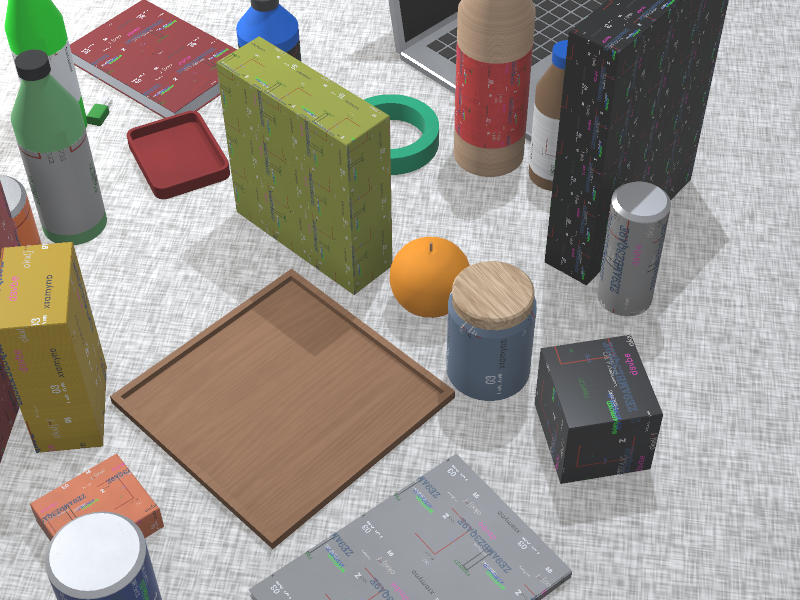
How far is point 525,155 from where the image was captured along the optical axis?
142.6cm

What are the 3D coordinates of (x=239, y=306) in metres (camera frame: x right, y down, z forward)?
(-0.154, 0.006, 1.268)

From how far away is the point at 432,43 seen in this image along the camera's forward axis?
153.9 centimetres

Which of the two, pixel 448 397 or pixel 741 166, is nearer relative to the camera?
pixel 448 397

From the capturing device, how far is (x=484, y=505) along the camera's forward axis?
1.115 metres

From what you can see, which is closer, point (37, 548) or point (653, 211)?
point (37, 548)

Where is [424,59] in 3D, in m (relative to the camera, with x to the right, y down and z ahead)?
(0.028, -0.277, 1.520)

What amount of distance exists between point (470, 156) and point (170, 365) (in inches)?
15.47

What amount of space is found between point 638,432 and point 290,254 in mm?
414

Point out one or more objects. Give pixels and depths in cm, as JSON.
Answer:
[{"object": "jar", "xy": [490, 330], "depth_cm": 112.9}, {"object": "box", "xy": [308, 162], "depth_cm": 120.9}]

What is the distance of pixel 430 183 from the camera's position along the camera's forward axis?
1.397 m

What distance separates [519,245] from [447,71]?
27.5cm

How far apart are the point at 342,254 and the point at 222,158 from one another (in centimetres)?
22.5

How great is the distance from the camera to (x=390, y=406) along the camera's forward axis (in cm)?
119.5

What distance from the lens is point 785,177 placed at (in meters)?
1.399

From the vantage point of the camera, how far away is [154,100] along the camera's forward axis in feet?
4.803

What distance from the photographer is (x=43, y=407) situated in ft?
3.677

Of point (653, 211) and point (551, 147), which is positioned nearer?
point (653, 211)
